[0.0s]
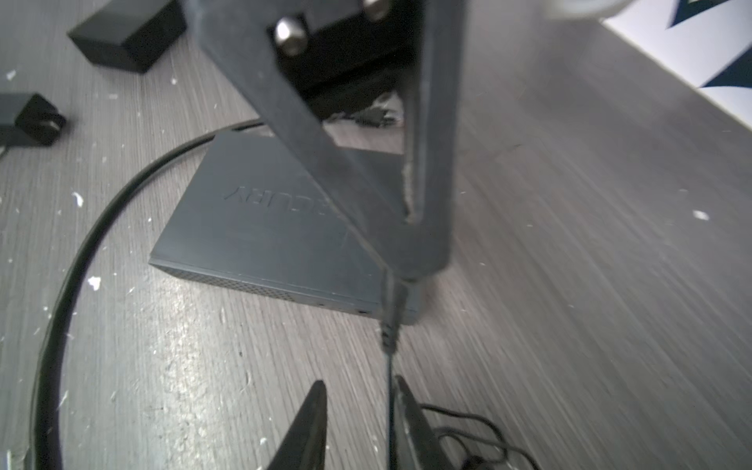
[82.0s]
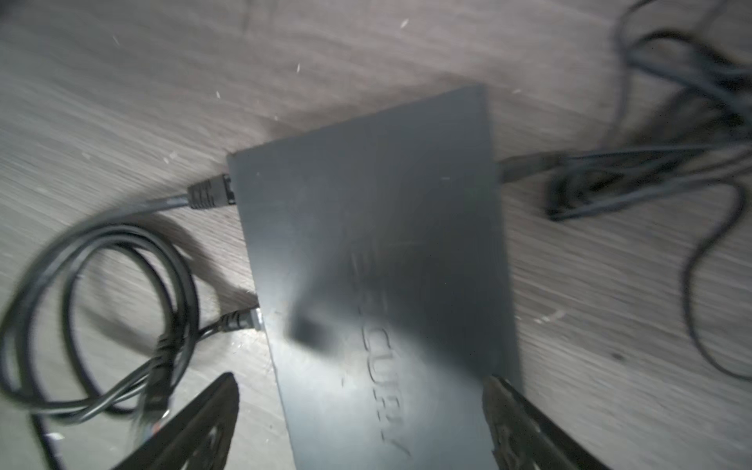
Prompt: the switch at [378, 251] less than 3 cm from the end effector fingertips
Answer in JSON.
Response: {"estimate": false}

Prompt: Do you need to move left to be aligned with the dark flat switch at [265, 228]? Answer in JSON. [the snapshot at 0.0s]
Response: {"estimate": true}

